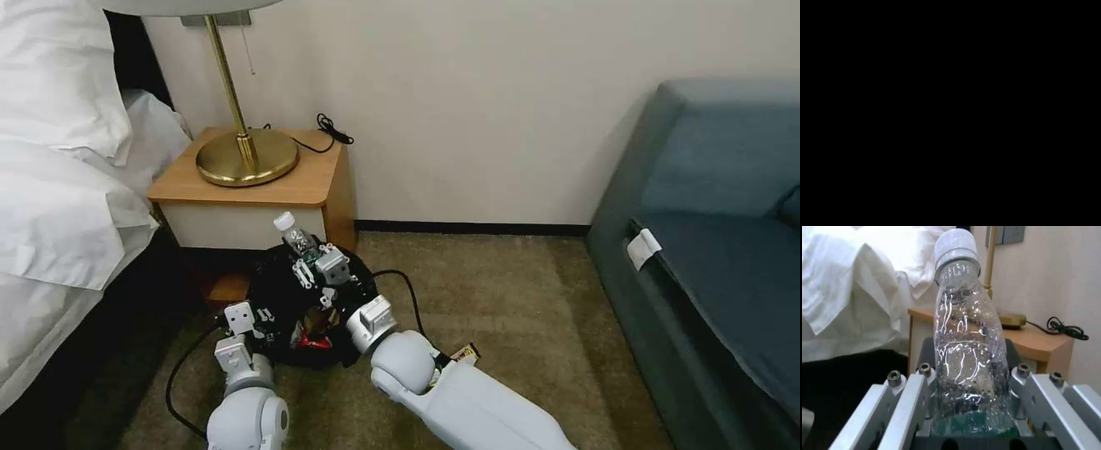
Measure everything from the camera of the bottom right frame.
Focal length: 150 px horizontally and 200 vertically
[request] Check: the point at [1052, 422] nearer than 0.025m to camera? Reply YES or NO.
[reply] NO.
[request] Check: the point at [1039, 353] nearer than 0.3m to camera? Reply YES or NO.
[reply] YES.
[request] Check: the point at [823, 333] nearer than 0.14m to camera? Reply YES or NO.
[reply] NO.
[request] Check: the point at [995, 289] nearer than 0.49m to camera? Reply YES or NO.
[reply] NO.
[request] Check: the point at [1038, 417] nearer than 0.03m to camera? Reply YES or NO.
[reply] NO.
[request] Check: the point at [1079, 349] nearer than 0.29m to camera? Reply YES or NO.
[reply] NO.
